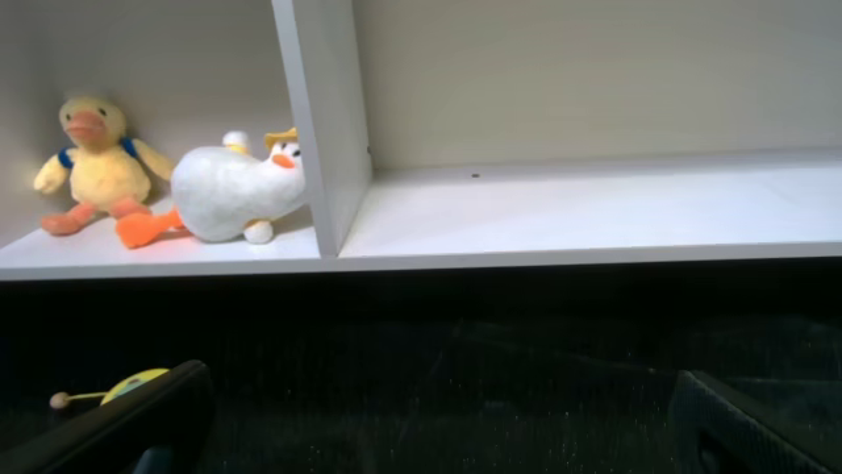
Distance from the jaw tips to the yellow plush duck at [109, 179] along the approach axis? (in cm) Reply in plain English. Ignoring sideways offset, the yellow plush duck at [109, 179] is ahead of the fingertips along the tool axis by 30.9 centimetres.
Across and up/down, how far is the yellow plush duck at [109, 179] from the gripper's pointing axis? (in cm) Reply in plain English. The sideways and vertical offset from the gripper's axis to the yellow plush duck at [109, 179] is 30.2 centimetres to the left and 6.8 centimetres down.
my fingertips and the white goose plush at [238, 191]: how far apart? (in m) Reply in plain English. From the end effector fingertips to the white goose plush at [238, 191] it is 0.277 metres.
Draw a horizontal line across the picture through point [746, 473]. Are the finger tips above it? Yes.
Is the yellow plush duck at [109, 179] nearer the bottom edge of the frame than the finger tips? No.
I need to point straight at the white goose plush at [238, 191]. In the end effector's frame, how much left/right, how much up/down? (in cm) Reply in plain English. The in-plane displacement from the gripper axis to the white goose plush at [238, 191] amounts to 14.3 centimetres to the left and 4.9 centimetres down.
